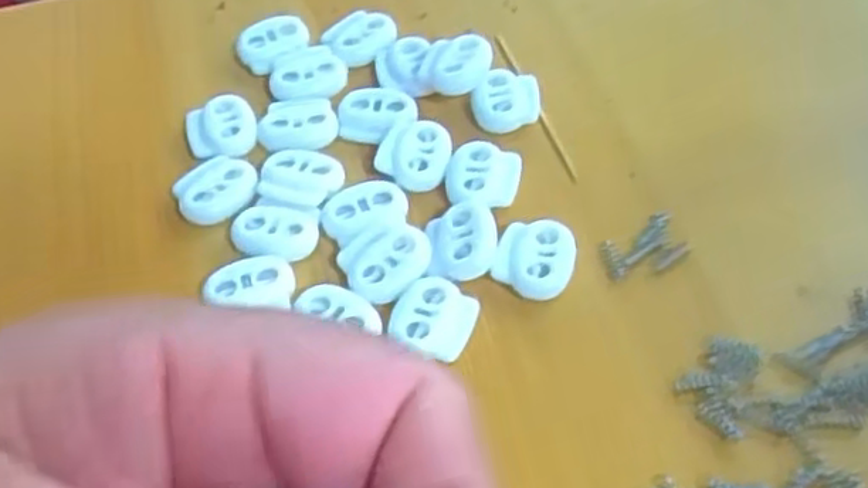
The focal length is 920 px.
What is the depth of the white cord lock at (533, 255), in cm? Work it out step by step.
Edges: (493, 263), (575, 263)
Actual size: about 2.0 cm
Size in the image = 575 - 493 = 82 px
Distance = focal length * actual size / size in the image = 920 * 2.0 / 82 = 22.4 cm
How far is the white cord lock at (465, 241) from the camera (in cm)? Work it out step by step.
Edges: (461, 202), (461, 282)
Actual size: about 2.0 cm
Size in the image = 282 - 202 = 80 px
Distance = focal length * actual size / size in the image = 920 * 2.0 / 80 = 23.0 cm
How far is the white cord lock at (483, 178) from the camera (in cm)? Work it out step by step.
Edges: (445, 174), (521, 174)
Actual size: about 2.0 cm
Size in the image = 521 - 445 = 76 px
Distance = focal length * actual size / size in the image = 920 * 2.0 / 76 = 24.2 cm
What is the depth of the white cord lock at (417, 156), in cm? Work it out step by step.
Edges: (374, 156), (451, 156)
Actual size: about 2.0 cm
Size in the image = 451 - 374 = 77 px
Distance = focal length * actual size / size in the image = 920 * 2.0 / 77 = 23.9 cm
